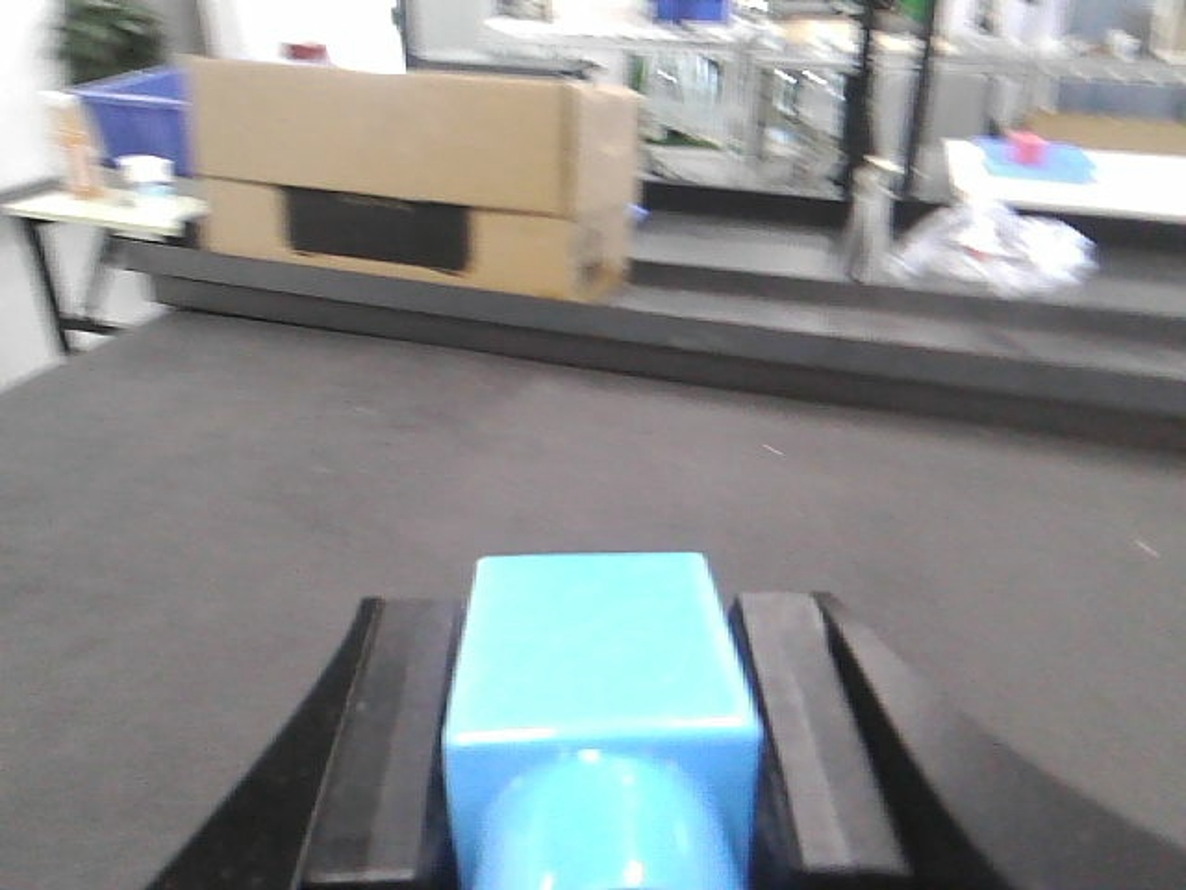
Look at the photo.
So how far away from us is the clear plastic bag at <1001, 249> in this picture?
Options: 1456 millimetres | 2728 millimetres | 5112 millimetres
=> 1456 millimetres
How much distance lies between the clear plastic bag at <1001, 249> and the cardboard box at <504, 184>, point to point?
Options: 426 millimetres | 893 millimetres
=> 893 millimetres
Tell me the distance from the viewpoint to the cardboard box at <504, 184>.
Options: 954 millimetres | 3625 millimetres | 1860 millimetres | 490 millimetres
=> 954 millimetres
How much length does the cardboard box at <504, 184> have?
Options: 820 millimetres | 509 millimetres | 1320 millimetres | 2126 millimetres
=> 509 millimetres
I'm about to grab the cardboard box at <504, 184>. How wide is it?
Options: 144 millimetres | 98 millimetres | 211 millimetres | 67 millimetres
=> 211 millimetres
